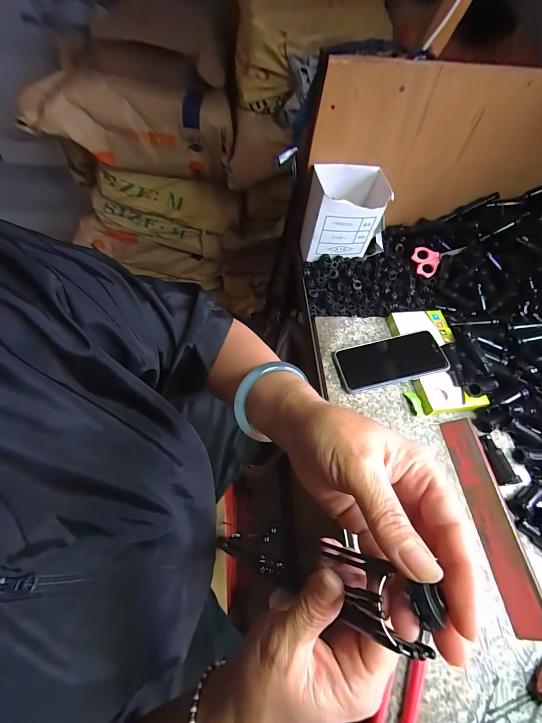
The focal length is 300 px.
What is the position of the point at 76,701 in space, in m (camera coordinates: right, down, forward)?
(-0.126, 0.221, 0.194)

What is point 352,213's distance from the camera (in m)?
0.505

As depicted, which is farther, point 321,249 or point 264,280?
point 264,280

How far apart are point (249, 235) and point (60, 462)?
1049mm

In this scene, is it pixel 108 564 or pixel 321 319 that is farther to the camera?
pixel 321 319

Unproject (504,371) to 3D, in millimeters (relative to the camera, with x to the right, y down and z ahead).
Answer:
(351, 15, 449)

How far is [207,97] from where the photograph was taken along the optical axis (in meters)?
0.800

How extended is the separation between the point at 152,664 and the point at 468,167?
823mm

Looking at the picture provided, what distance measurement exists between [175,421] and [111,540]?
127 millimetres

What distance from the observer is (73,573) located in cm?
20.6

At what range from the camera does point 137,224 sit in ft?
3.598

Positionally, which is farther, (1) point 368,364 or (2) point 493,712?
(1) point 368,364

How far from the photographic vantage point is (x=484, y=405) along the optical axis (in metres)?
0.436

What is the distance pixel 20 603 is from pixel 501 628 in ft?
1.448

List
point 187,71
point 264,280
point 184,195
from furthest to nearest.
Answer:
point 264,280 → point 184,195 → point 187,71

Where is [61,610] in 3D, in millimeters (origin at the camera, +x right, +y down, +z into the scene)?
(-138, 164, 196)

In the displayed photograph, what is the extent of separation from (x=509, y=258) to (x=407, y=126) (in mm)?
307

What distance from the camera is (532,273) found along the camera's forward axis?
52.6 centimetres

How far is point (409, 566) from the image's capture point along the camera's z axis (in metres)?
0.134

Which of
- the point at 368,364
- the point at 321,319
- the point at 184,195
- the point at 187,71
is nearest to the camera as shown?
the point at 368,364

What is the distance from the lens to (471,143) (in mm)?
510

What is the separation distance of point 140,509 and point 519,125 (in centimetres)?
76.5

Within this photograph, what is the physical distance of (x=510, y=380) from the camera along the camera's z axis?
0.439 meters
